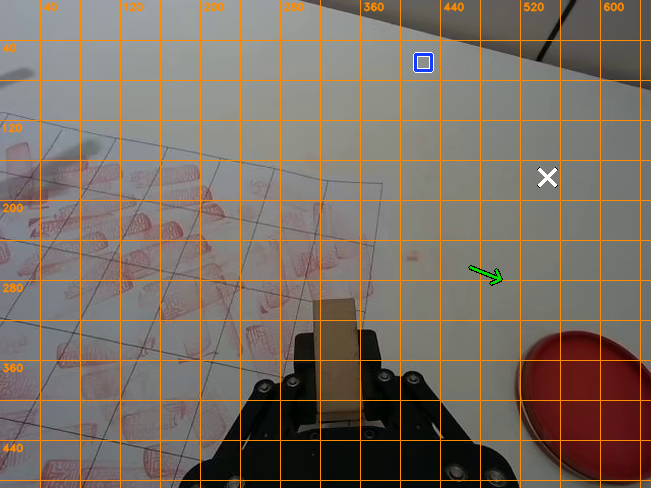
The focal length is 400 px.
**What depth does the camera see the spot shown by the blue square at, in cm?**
27.8 centimetres

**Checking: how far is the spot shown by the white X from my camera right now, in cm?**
25.1 centimetres

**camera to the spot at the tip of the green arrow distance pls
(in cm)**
22.7 centimetres

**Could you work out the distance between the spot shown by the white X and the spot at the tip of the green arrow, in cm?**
7.8 centimetres

